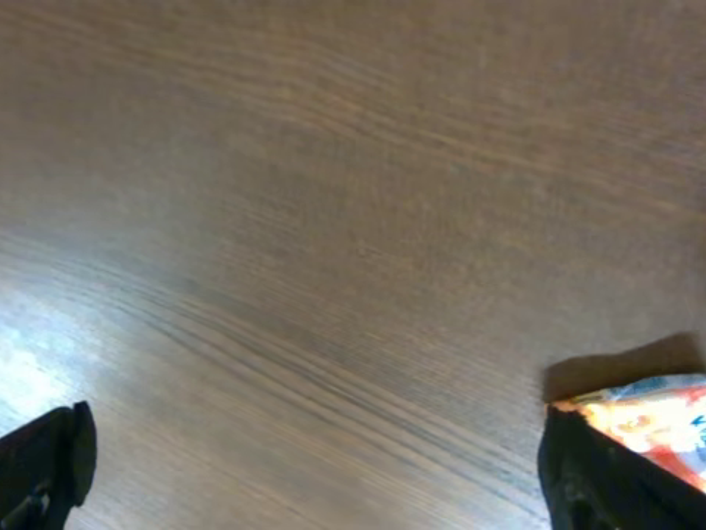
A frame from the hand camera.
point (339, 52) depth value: 26.9 cm.
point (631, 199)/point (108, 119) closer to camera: Point (631, 199).
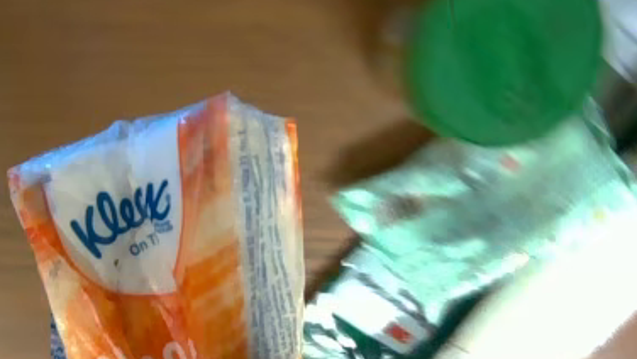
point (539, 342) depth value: 29.8 cm.
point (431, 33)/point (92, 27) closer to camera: Point (431, 33).
